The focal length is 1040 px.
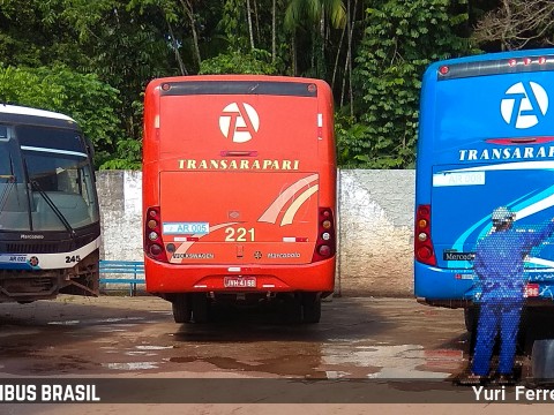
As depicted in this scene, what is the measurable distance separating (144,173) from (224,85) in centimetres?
141

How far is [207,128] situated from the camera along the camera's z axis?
486 inches

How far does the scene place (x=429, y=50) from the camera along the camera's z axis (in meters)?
25.1

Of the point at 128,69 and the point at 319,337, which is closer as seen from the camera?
the point at 319,337

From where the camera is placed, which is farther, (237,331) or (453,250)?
(237,331)

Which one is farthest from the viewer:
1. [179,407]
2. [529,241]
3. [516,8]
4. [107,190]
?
[516,8]

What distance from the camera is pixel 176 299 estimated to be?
44.7 ft

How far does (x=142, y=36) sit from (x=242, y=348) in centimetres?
1628

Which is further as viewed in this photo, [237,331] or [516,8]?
[516,8]

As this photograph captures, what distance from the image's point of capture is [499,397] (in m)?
8.84

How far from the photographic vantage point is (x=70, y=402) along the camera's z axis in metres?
8.87

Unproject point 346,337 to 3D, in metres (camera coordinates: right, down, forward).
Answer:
(0.90, 1.67, 13.33)

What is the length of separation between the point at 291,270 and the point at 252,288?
505 millimetres

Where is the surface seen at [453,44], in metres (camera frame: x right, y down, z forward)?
(4.22, -3.91, 24.86)

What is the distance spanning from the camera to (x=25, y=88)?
21.3 m

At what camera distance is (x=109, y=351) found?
39.8ft

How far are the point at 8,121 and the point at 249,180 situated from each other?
3810 mm

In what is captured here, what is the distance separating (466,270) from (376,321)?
495 centimetres

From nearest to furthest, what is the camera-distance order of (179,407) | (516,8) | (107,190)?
(179,407)
(107,190)
(516,8)

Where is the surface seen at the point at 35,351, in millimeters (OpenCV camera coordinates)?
(-2821, 1676, 12189)

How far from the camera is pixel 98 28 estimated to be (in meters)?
27.4

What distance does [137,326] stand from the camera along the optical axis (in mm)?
14769

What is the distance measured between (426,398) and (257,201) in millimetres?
4089
